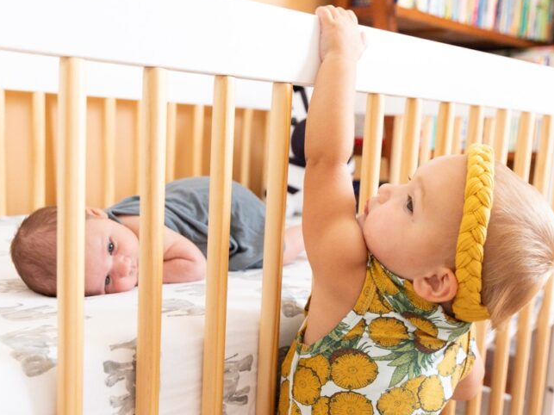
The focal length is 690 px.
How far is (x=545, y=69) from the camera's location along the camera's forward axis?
1.03 metres

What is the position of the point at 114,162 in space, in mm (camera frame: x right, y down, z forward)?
(-354, -98, 1495)

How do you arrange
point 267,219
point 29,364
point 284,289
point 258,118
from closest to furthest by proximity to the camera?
1. point 29,364
2. point 267,219
3. point 284,289
4. point 258,118

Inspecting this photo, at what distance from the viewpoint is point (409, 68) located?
0.80 meters

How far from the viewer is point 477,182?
64 cm

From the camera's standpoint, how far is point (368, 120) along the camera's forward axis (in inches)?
31.1

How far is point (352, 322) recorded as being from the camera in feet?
2.33

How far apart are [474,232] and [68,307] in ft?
1.19

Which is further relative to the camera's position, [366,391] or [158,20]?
[366,391]

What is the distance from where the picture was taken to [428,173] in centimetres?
69

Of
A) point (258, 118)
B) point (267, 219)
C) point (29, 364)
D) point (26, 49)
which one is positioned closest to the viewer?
point (26, 49)

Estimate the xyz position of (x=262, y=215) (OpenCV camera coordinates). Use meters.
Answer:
(-0.03, 0.01, 1.17)

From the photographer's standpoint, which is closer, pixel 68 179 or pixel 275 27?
pixel 68 179

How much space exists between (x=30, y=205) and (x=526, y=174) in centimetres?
93

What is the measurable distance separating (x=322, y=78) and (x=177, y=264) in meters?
0.40

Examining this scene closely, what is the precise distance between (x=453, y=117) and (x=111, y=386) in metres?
0.55

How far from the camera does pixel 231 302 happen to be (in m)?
0.84

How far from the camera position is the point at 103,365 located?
642mm

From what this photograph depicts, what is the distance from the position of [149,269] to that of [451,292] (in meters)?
0.29

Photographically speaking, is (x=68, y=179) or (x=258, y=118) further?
(x=258, y=118)

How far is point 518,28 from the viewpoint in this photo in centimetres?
215

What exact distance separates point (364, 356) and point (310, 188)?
0.18 meters

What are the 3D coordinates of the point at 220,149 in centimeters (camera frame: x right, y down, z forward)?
(-5, -5, 64)
